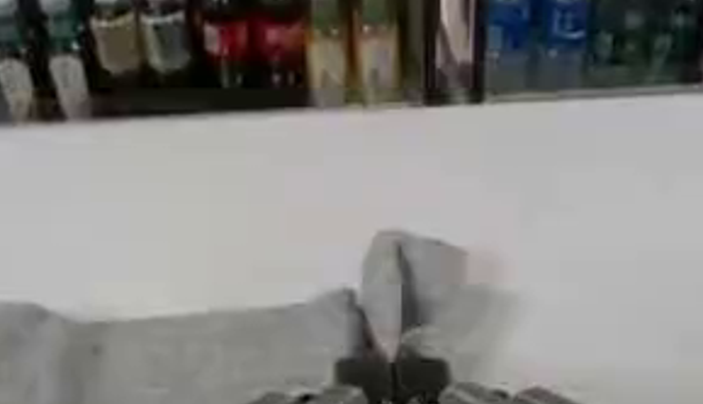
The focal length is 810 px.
Operator: Find the distance between the grey cloth located at column 412, row 281 and the camera. In cm, please. Roughly is fine.
Robot: It's roughly 24 centimetres from the lens.
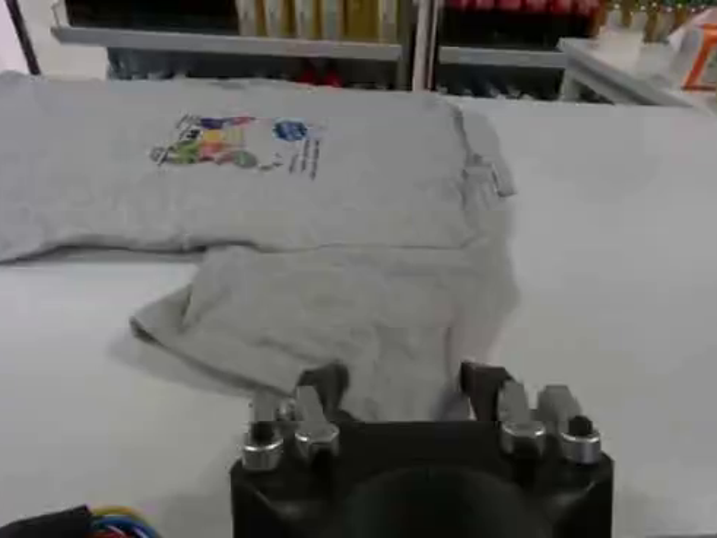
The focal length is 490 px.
Operator: Find the distance between the spot at pixel column 98, row 274 and the camera. In cm, please. Roughly is fine.
Robot: It's roughly 27 centimetres from the lens.
